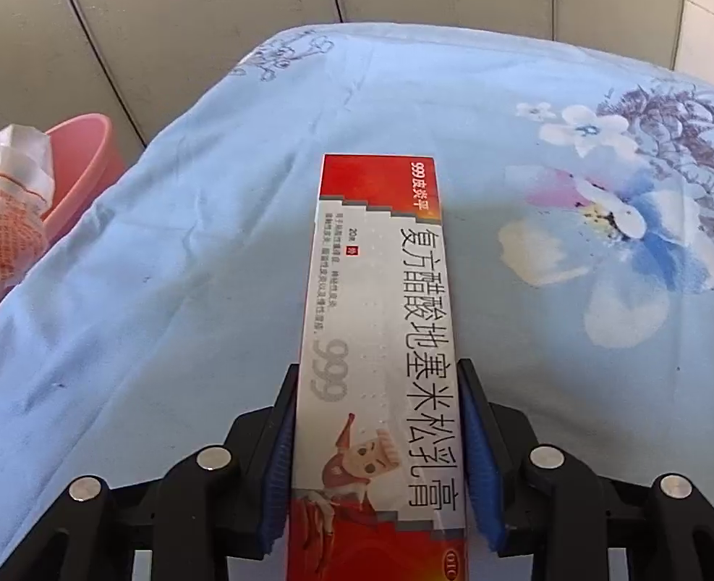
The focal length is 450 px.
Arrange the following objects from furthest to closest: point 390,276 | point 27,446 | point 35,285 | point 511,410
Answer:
1. point 35,285
2. point 27,446
3. point 390,276
4. point 511,410

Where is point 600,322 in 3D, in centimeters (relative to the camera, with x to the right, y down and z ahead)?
(8.6, 1.2, 14.2)

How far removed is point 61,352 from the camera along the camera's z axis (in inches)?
7.28

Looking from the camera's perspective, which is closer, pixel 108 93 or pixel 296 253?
pixel 296 253

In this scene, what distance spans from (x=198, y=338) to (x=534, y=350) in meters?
0.130

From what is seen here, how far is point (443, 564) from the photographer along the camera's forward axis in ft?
0.275

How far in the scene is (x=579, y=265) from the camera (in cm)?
15.8

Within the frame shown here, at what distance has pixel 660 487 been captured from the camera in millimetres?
62

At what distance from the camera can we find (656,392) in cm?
12.2

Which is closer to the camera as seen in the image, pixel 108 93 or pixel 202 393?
pixel 202 393

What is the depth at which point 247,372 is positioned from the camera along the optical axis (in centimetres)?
16.2

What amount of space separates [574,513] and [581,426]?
7.2 centimetres

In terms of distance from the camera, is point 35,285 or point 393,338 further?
point 35,285

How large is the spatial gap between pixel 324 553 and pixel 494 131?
204mm

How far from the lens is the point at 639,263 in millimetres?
151

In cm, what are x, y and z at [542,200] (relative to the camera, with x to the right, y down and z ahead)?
(8.1, -3.9, 17.9)

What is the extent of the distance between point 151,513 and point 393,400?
0.060 metres

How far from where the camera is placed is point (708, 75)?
2.202 feet

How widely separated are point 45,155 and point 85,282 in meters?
0.099

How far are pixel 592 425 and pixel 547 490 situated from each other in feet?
0.220

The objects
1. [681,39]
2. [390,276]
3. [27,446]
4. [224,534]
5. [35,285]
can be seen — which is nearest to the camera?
[224,534]

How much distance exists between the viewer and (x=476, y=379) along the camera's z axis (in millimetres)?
105

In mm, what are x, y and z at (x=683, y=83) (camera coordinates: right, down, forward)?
(183, -113, 180)
